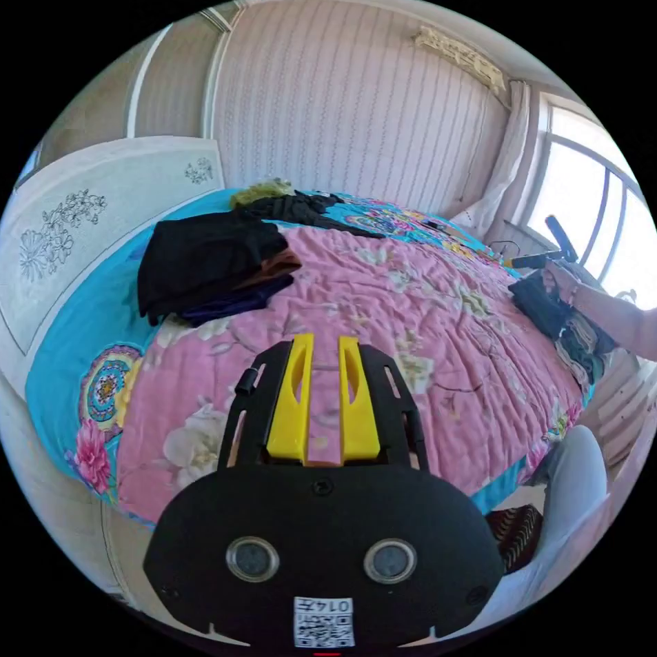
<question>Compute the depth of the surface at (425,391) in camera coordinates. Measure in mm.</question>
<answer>282 mm</answer>
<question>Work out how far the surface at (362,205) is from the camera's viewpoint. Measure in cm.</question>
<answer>134 cm</answer>
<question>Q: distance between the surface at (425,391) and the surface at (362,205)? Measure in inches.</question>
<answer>59 in</answer>
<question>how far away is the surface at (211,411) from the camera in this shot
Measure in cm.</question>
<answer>21 cm</answer>
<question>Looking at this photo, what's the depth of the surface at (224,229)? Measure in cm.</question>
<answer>35 cm</answer>
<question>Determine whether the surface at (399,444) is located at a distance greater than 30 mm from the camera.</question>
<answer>yes</answer>
